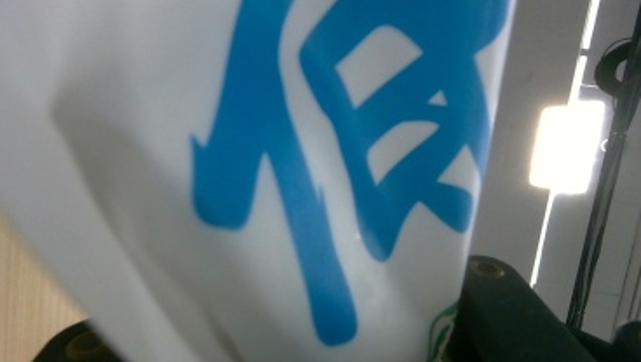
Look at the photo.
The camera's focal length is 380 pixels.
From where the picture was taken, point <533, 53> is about 1930 millimeters away.
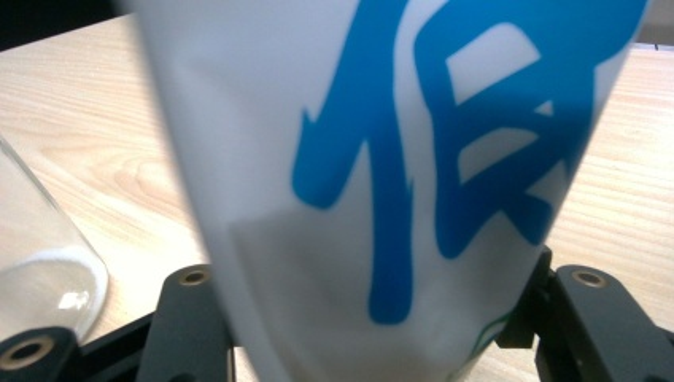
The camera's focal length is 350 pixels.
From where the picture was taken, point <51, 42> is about 459 millimeters away.
